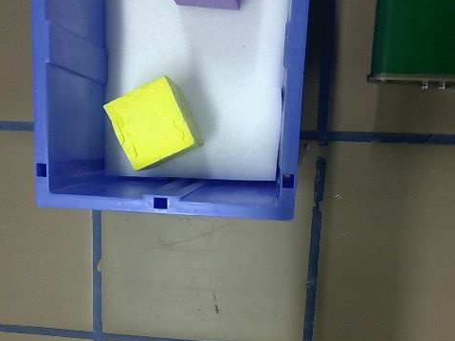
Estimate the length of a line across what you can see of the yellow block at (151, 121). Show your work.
Actual size ≈ 6.4 cm
Edge pixels: (137, 87), (168, 159)
Size in pixels = √((168 - 137)² + (159 - 87)²) = 78 px
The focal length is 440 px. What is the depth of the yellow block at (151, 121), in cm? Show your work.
Depth = focal length × actual size / size in pixels = 440 × 6.4 / 78 = 36.1 cm
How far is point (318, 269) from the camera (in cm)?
46.1
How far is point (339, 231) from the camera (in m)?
0.45
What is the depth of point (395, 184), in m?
0.44
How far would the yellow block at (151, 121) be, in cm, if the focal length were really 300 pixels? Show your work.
Depth = focal length × actual size / size in pixels = 300 × 6.4 / 78 = 24.6 cm
